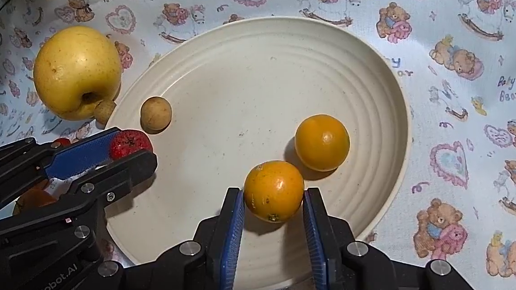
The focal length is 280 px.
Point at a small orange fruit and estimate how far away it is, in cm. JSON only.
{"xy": [273, 190], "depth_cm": 11.3}
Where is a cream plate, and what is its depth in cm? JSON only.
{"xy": [254, 55], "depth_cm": 21.1}
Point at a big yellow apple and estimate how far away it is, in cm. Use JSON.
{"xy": [77, 71], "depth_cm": 17.6}
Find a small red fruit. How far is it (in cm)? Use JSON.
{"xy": [130, 143], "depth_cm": 14.9}
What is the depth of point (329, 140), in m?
0.13
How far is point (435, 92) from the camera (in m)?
0.17
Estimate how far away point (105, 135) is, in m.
0.15
